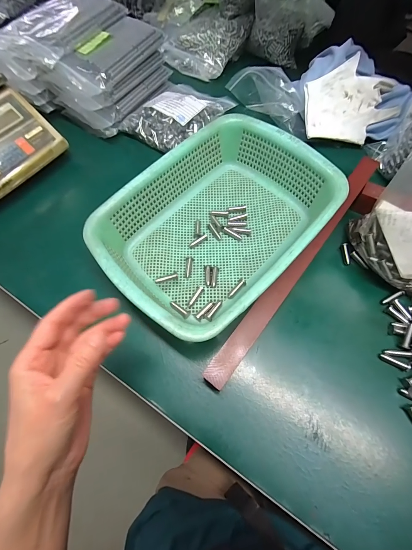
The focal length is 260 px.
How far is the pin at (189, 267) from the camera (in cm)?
36.8
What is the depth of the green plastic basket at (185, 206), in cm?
35.3
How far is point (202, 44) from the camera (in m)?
0.53
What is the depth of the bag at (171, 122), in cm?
49.1
